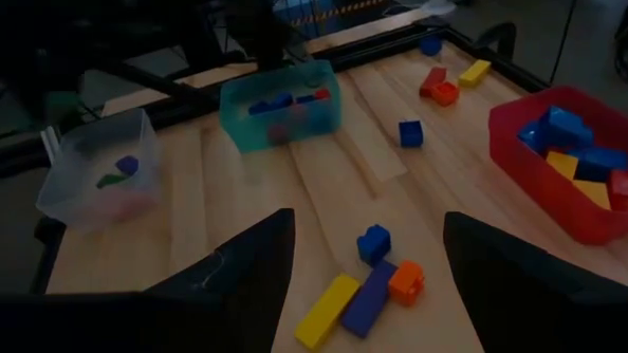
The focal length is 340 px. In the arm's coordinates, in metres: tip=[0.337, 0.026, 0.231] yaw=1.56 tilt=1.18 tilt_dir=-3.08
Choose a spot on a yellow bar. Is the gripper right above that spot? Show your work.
Yellow bar: pixel (313, 330)
Where the gripper would land: below the picture
Error right in the picture ≈ -0.078 m
Error up in the picture ≈ 0.057 m
Picture right, in the arm's axes = (cos(yaw), sin(yaw)) = (cos(1.56), sin(1.56)) = (0.011, 1.000)
Picture up, in the arm's axes = (-sin(yaw), cos(yaw)) = (-1.000, 0.011)
Move = error right × picture right + error up × picture up = -0.078 × (0.011, 1.000) + 0.057 × (-1.000, 0.011) = (-0.058, -0.077) m
Target = tip + move = (0.337, 0.026) + (-0.058, -0.077) = (0.279, -0.051) m
Length of the move = √((-0.058)² + (-0.077)²) = 0.096 m
Lined up (within 0.02 m)? 0.096 ≥ 0.02, so no
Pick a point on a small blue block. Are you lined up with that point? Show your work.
Small blue block: pixel (370, 300)
Where the gripper would land: below the picture
Error right in the picture ≈ -0.024 m
Error up in the picture ≈ 0.082 m
Picture right, in the arm's axes = (cos(yaw), sin(yaw)) = (cos(1.56), sin(1.56)) = (0.011, 1.000)
Picture up, in the arm's axes = (-sin(yaw), cos(yaw)) = (-1.000, 0.011)
Move = error right × picture right + error up × picture up = -0.024 × (0.011, 1.000) + 0.082 × (-1.000, 0.011) = (-0.082, -0.023) m
Target = tip + move = (0.337, 0.026) + (-0.082, -0.023) = (0.255, 0.003) m
Length of the move = √((-0.082)² + (-0.023)²) = 0.085 m
Lined up (within 0.02 m)? 0.085 ≥ 0.02, so no
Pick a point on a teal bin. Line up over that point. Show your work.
Teal bin: pixel (259, 131)
Where the gripper would land: below the picture
Error right in the picture ≈ -0.173 m
Error up in the picture ≈ 0.345 m
Picture right, in the arm's axes = (cos(yaw), sin(yaw)) = (cos(1.56), sin(1.56)) = (0.011, 1.000)
Picture up, in the arm's axes = (-sin(yaw), cos(yaw)) = (-1.000, 0.011)
Move = error right × picture right + error up × picture up = -0.173 × (0.011, 1.000) + 0.345 × (-1.000, 0.011) = (-0.347, -0.169) m
Target = tip + move = (0.337, 0.026) + (-0.347, -0.169) = (-0.010, -0.143) m
Length of the move = √((-0.347)² + (-0.169)²) = 0.386 m
Lined up to begin with (within 0.02 m)? 0.386 ≥ 0.02, so no
